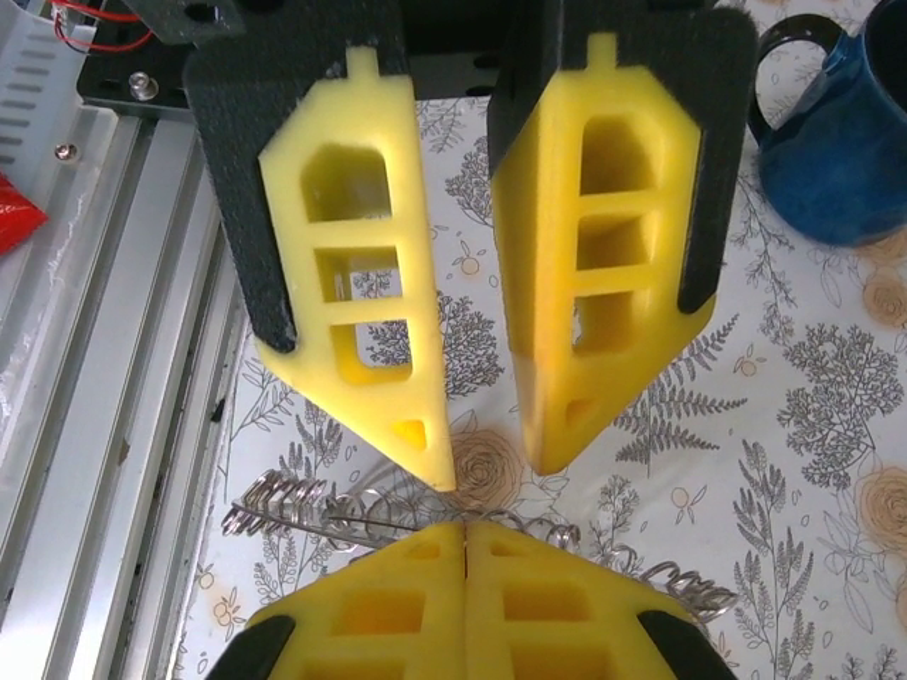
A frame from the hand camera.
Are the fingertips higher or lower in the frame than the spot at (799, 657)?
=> higher
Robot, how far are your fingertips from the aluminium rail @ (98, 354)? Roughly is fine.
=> 0.23 metres
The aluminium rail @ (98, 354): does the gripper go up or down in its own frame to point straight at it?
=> down
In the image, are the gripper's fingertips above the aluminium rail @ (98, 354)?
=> no
